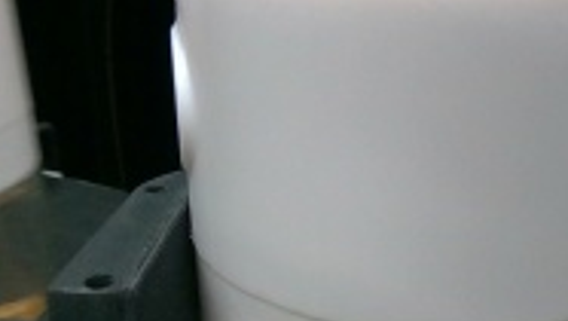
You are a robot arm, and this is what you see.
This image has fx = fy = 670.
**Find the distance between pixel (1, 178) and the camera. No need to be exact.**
about 0.15m

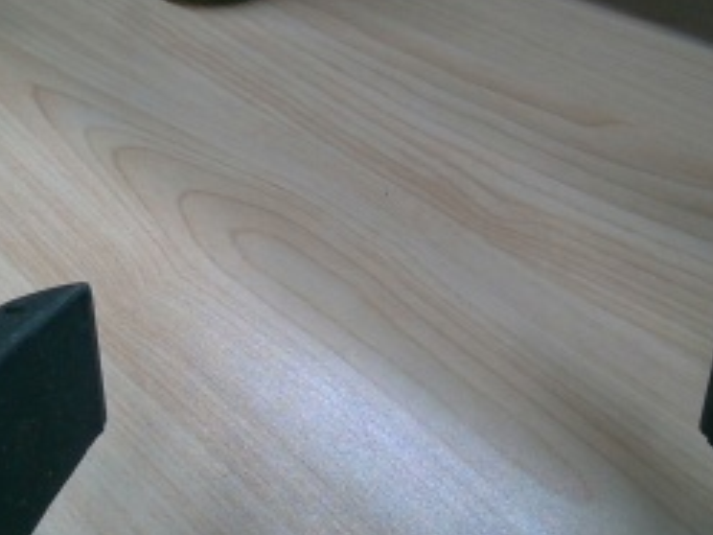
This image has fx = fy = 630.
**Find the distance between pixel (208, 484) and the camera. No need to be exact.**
about 0.14m

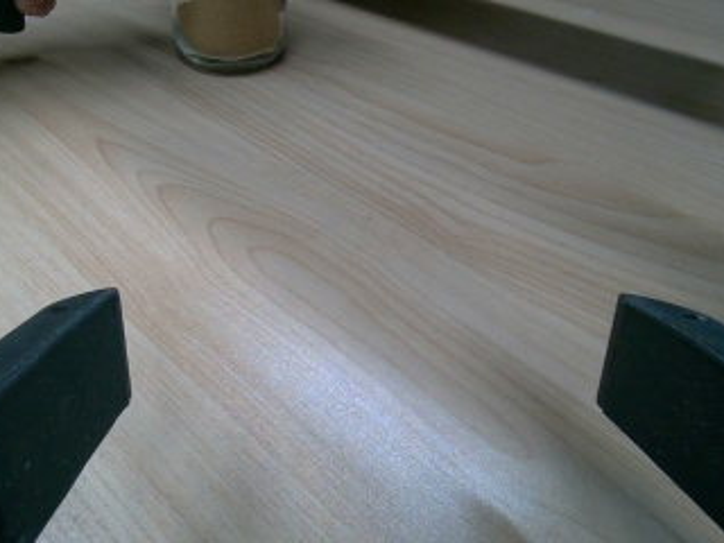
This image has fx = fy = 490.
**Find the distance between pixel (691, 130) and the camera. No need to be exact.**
about 0.29m

